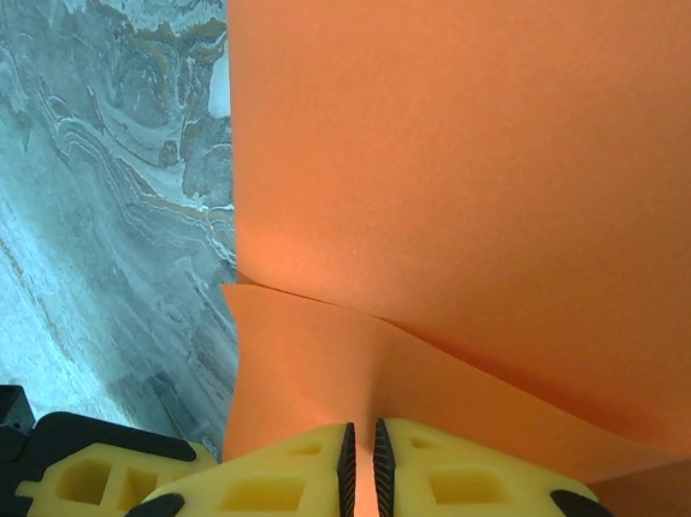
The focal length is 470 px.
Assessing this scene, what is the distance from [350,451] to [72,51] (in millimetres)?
144

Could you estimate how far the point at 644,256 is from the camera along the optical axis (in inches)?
2.25

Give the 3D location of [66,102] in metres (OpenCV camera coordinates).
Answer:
(-0.091, -0.051, 0.157)

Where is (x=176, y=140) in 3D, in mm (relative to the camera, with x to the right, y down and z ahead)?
(-43, -30, 120)

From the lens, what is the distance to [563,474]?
0.228ft

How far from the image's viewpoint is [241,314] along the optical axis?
11.5cm

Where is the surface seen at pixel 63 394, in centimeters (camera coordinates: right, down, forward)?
(-13.5, 6.5, 22.7)

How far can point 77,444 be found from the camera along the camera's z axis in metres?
0.117

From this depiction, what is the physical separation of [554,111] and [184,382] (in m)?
0.128

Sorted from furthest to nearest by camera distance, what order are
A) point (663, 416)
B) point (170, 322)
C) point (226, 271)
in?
point (170, 322) > point (226, 271) > point (663, 416)

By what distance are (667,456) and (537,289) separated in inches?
1.07

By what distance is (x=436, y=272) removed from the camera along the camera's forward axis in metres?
0.077

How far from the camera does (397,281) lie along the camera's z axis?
8.2cm

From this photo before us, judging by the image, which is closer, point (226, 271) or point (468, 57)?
point (468, 57)

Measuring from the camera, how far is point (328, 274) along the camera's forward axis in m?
0.093

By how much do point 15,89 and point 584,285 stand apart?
0.210 meters

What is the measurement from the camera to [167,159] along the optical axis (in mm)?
125

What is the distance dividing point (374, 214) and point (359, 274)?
0.012 metres

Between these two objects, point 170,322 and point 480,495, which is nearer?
point 480,495

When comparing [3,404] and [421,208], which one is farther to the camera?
[3,404]

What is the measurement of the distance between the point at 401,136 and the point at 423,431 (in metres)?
0.051

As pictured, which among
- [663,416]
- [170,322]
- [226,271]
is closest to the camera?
[663,416]

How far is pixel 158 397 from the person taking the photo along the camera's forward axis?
0.159 metres
